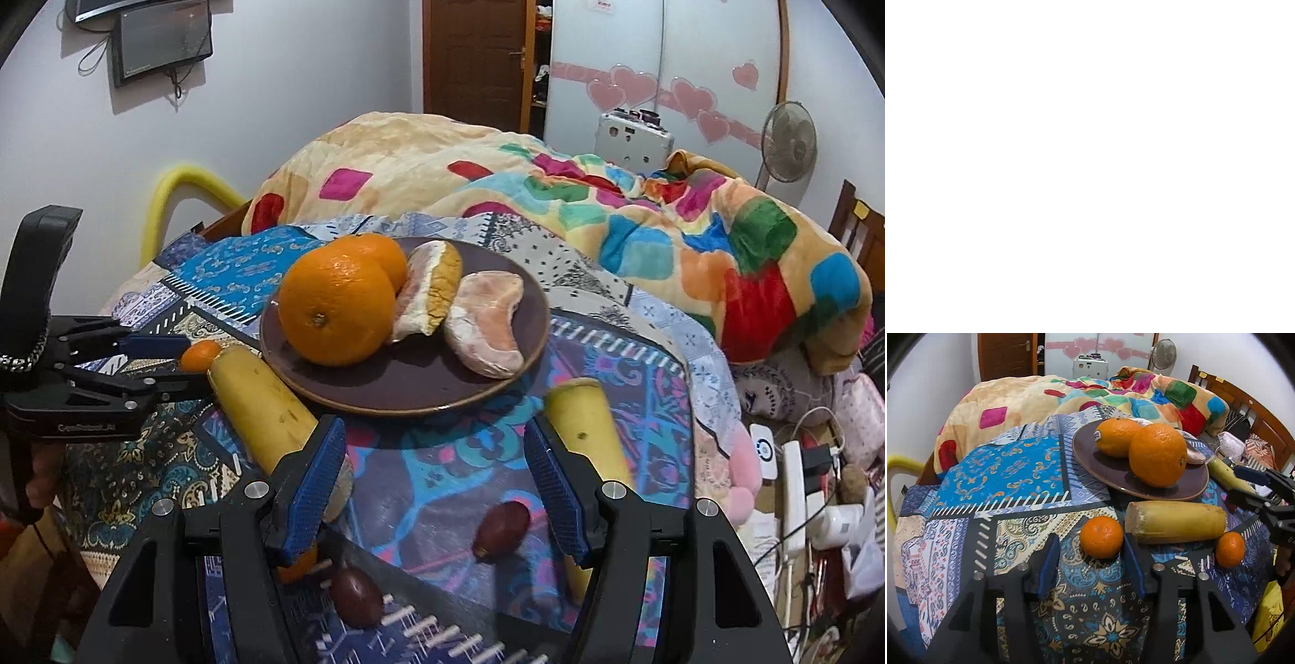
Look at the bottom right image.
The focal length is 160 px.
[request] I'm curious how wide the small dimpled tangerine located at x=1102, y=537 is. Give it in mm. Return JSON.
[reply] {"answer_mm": 32}
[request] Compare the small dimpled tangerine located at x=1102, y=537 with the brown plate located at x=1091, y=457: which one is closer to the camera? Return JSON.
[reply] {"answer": "small dimpled tangerine"}
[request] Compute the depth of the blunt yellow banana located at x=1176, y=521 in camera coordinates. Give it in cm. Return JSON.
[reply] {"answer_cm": 11.0}
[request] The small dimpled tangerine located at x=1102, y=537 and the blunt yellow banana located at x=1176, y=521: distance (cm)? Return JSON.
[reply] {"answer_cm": 6.1}
